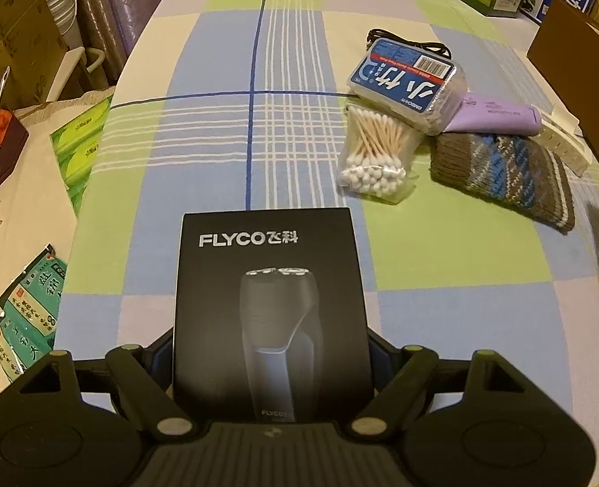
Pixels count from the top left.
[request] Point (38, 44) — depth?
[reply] The camera is 63.4 cm from point (38, 44).
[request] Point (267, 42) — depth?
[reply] The camera is 28.8 cm from point (267, 42).
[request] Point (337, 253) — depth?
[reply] The camera is 12.8 cm from point (337, 253).
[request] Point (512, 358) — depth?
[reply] The camera is 16.6 cm from point (512, 358).
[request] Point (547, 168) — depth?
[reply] The camera is 21.9 cm from point (547, 168).
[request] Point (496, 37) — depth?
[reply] The camera is 35.8 cm from point (496, 37).
